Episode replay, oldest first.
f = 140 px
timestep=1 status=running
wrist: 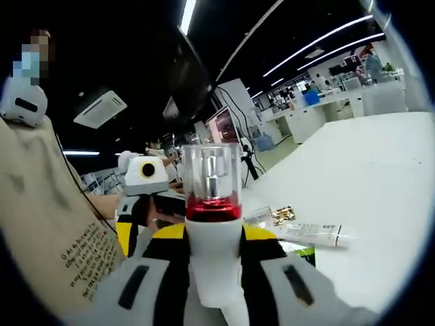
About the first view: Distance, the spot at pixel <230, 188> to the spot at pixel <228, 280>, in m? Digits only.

0.074

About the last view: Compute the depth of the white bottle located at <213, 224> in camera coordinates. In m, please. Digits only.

0.085

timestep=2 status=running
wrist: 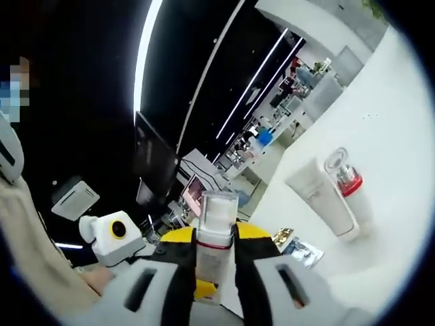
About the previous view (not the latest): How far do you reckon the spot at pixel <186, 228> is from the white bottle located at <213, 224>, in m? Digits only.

0.022

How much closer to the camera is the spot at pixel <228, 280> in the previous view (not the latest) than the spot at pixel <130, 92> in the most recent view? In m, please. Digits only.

1.559

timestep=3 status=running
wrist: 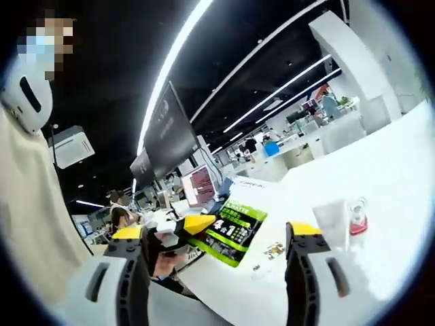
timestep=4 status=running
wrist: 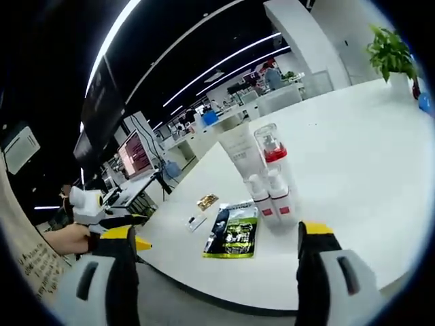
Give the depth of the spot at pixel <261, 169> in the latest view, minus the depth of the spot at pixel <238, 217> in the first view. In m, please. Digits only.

0.142

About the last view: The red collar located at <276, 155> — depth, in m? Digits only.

0.204

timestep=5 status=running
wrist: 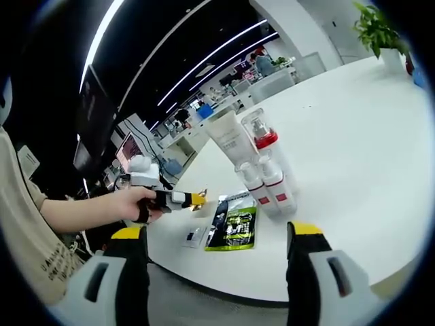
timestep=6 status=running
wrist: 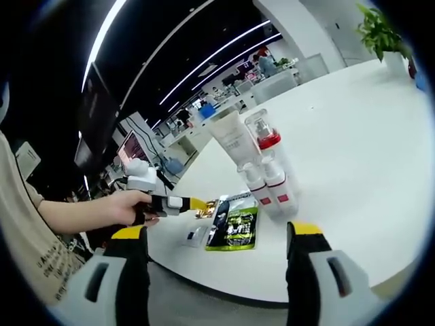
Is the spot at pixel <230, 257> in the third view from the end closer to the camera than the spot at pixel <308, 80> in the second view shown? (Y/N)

Y

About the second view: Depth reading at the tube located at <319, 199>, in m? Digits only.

0.157

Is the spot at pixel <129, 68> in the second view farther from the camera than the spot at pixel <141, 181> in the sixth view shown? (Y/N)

Y

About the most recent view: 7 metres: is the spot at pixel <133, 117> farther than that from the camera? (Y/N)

N

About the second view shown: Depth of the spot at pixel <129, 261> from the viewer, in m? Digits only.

0.125

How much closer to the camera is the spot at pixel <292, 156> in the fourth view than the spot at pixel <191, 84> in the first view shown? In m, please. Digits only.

0.183

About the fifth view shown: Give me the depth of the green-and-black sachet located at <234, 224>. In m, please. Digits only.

0.272

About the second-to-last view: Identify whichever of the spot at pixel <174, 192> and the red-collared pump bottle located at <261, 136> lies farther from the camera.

spot at pixel <174, 192>

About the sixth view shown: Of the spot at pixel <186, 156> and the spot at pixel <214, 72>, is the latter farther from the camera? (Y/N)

Y

